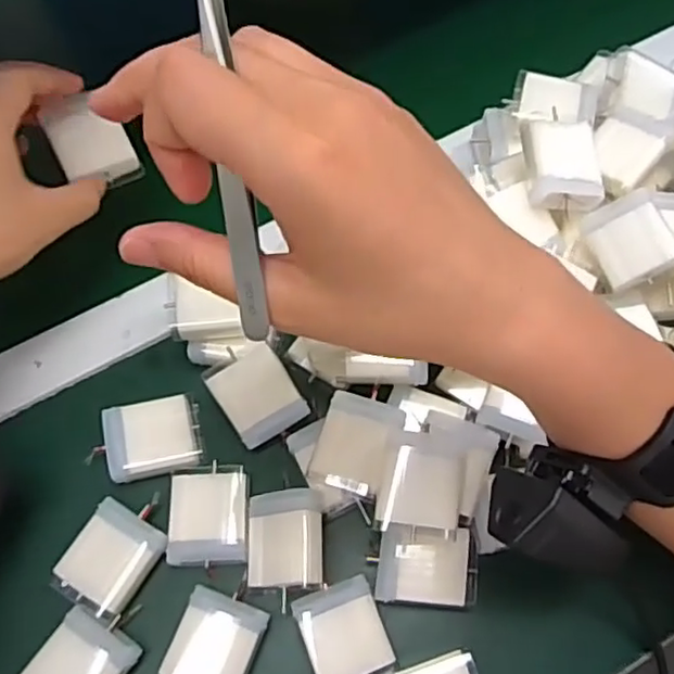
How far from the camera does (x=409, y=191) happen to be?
7.86 inches

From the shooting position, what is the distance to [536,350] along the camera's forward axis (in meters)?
0.219

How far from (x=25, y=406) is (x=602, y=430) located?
328 millimetres

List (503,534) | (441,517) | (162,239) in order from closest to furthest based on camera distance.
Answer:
1. (162,239)
2. (503,534)
3. (441,517)

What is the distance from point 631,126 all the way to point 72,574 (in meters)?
0.401

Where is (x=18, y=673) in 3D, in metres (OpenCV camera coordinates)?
(-0.157, 0.167, 0.343)

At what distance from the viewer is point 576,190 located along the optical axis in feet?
1.277

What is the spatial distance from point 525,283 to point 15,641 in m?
0.305

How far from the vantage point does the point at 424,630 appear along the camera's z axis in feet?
1.173

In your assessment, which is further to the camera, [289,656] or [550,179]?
[550,179]

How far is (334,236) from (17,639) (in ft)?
0.928

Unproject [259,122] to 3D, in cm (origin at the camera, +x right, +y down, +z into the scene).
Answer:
(-2.0, -5.5, 18.6)

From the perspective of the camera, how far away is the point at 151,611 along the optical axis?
36.4cm

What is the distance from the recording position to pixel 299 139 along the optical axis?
0.608 ft

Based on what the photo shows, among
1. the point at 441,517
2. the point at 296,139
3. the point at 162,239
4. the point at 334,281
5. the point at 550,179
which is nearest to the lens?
the point at 296,139

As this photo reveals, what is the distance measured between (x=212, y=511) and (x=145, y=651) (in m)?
0.078

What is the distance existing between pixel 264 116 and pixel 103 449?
26.1cm

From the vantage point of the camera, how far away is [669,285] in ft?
1.306

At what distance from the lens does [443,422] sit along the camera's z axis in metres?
0.361

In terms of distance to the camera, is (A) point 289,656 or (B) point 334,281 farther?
(A) point 289,656

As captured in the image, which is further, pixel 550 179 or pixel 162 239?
pixel 550 179

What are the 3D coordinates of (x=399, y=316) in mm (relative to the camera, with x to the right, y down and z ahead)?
(19, -6, 209)

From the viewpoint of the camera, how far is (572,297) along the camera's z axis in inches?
9.11
